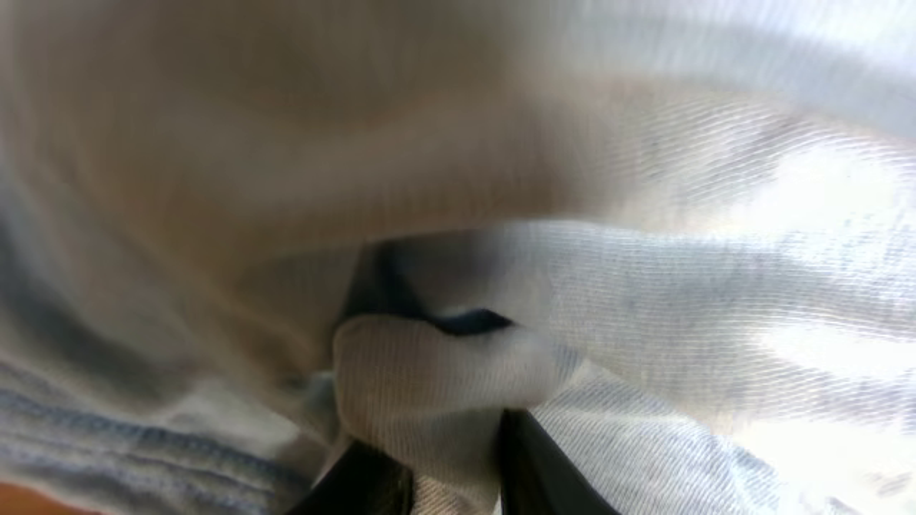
Before approaching the cloth at (x=619, y=165), the arm must first move 27 mm right and 53 mm up.
